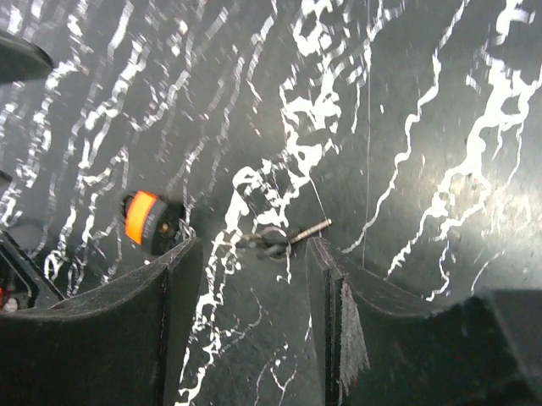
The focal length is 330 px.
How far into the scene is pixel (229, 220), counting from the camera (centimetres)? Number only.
25.8
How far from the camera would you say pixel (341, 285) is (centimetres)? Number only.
8.9
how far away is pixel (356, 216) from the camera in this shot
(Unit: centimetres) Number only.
21.1
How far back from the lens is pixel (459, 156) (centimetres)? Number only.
18.6
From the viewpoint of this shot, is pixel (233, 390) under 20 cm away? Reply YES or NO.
NO.
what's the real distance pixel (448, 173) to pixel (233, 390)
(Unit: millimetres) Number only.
209
